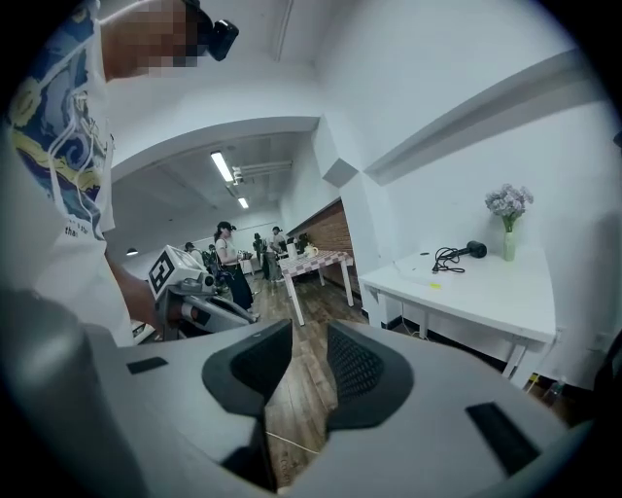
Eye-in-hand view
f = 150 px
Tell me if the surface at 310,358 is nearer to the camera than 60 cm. No.
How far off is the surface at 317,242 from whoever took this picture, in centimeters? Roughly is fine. Around 331 cm.
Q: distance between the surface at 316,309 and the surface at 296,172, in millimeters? Somewhere around 2716 mm.
